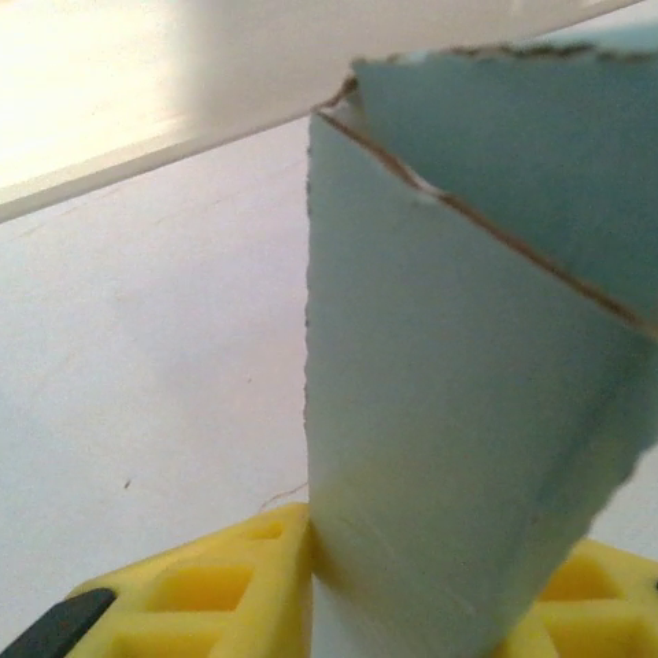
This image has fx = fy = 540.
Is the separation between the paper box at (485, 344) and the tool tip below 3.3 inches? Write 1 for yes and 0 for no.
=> 1
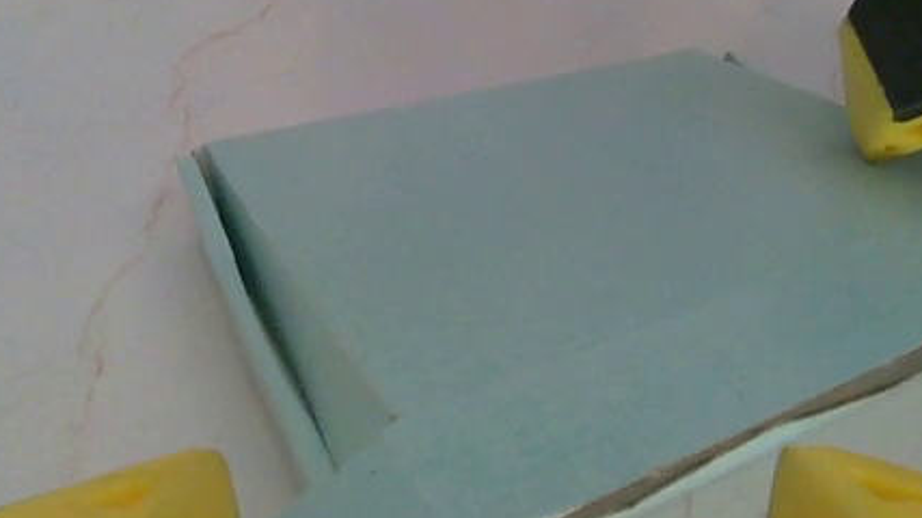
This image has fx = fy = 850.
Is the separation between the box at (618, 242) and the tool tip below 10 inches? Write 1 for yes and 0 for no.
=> 1
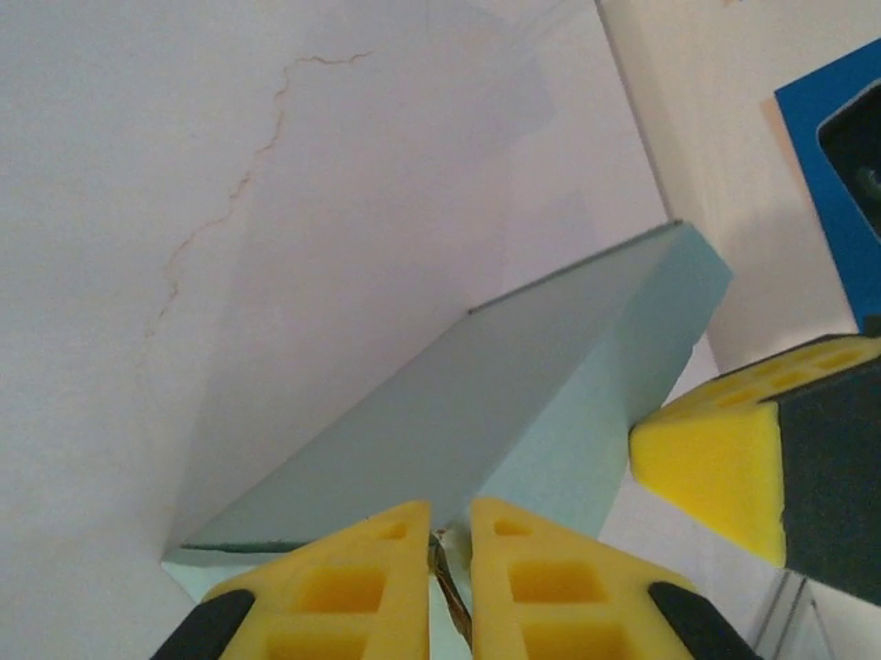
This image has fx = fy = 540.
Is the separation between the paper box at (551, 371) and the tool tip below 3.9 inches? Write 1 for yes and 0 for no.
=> 1
